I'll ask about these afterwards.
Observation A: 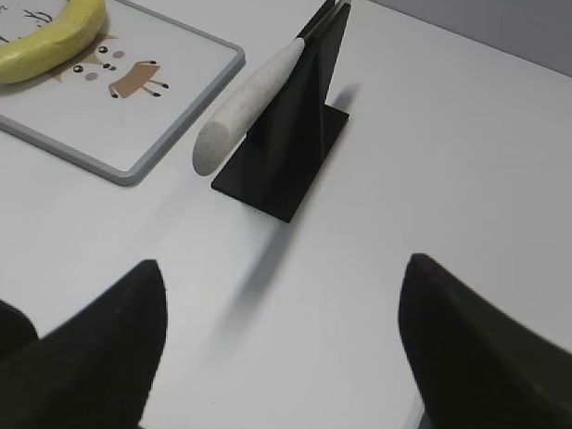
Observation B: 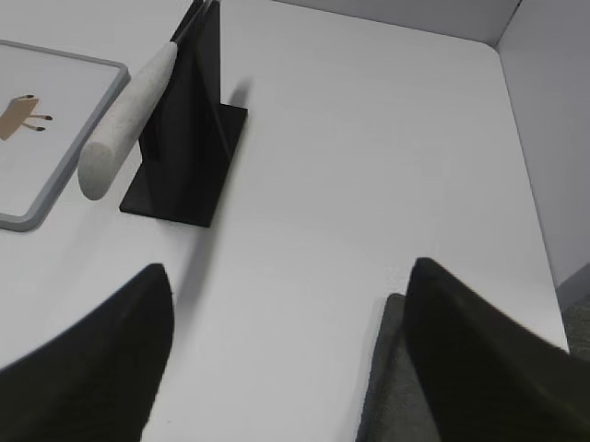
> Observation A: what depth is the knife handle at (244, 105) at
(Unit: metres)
The knife handle at (244, 105) sits about 0.259 meters away.
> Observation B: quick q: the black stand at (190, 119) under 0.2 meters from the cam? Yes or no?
no
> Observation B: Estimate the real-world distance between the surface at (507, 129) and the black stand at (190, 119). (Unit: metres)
They're about 0.366 meters apart.
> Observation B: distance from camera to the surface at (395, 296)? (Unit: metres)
Around 0.363 meters.
